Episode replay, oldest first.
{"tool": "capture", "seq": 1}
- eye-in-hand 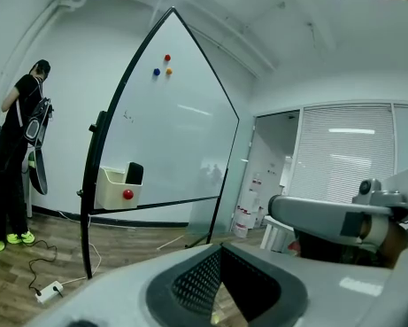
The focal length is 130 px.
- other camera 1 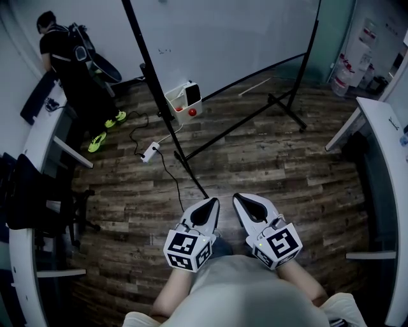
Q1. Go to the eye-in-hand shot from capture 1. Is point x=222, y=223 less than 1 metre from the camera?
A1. no

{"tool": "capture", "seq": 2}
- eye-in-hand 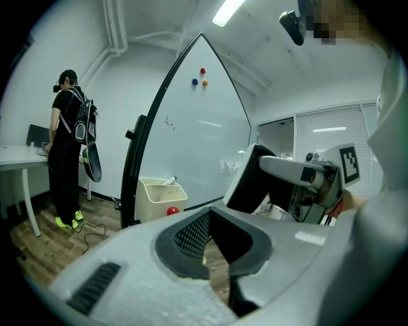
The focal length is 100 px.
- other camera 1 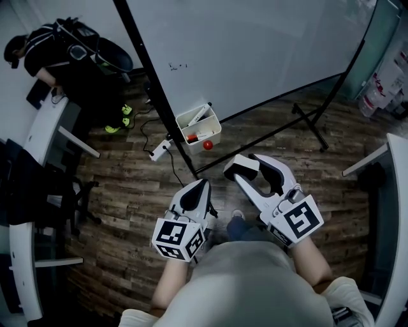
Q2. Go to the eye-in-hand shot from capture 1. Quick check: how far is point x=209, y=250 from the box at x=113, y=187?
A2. about 0.36 metres

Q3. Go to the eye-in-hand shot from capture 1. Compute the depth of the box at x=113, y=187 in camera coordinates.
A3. about 0.34 metres

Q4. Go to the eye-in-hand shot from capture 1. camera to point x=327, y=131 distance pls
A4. about 1.38 metres

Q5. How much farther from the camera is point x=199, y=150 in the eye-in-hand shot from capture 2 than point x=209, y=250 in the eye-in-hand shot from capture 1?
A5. 0.35 metres

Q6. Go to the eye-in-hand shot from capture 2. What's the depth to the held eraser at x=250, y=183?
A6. about 0.13 metres

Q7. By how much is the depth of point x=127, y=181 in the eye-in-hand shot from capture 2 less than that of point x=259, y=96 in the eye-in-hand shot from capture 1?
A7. 2.31 metres

